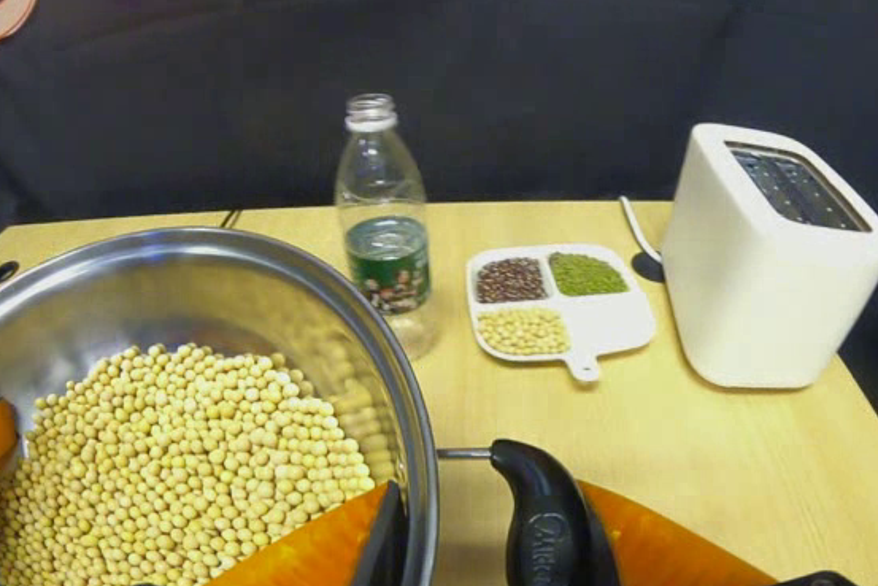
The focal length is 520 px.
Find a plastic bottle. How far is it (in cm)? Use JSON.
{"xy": [383, 196], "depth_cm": 30.3}
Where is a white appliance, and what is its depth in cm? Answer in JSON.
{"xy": [778, 248], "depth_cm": 26.7}
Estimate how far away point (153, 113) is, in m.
0.564
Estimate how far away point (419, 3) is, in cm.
49.2
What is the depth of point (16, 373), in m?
0.192
